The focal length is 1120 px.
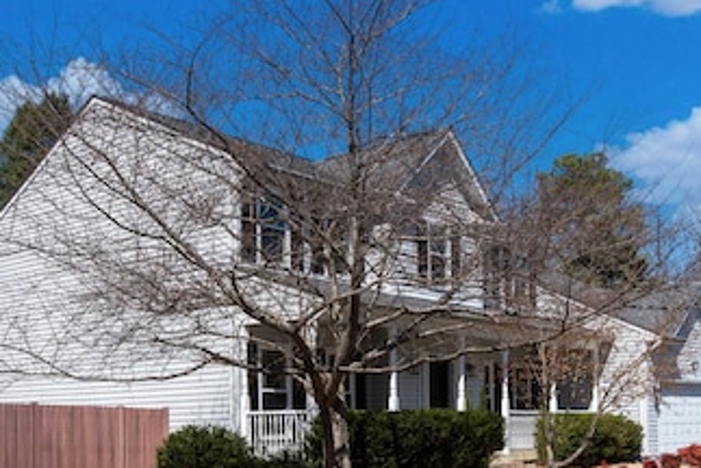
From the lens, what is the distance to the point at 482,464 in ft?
69.0

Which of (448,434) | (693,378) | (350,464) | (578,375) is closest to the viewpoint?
(350,464)

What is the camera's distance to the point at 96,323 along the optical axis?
1508cm

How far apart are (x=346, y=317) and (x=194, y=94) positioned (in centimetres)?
417

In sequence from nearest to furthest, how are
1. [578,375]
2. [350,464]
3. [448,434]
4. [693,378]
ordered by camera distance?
[350,464] < [448,434] < [578,375] < [693,378]

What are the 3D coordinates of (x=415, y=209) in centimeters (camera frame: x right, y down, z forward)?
(82, -32, 1429)

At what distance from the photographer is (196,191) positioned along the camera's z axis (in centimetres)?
1409

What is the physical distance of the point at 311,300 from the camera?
51.4ft

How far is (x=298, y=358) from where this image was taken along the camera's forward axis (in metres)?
15.2

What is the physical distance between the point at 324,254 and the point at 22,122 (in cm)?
425

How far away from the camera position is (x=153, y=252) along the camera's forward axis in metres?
15.0

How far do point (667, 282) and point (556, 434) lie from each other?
26.4 feet

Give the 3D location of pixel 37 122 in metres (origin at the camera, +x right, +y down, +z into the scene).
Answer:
(-3.99, -1.43, 14.10)

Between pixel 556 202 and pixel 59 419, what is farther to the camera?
pixel 59 419

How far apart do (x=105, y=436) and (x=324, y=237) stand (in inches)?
257

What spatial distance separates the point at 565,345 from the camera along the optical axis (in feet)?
72.5

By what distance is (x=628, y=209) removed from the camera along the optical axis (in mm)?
15745

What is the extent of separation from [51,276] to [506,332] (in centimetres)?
885

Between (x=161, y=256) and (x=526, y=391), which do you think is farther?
(x=526, y=391)

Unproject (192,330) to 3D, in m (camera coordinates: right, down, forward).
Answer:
(-2.17, 1.32, 15.24)

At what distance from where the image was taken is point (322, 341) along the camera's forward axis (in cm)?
1716

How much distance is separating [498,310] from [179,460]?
5.88 m

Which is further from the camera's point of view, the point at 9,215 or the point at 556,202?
the point at 9,215
